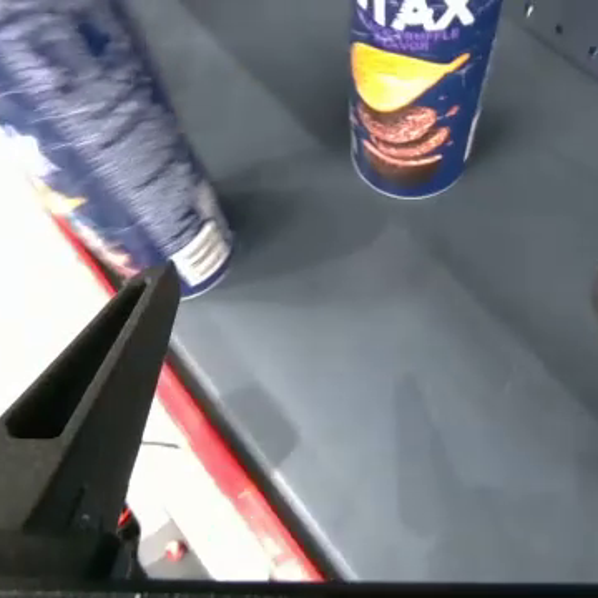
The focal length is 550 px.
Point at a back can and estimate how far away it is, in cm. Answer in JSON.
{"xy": [414, 92], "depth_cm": 21.7}
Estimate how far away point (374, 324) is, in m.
0.264
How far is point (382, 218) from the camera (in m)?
0.286
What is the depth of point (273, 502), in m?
0.239
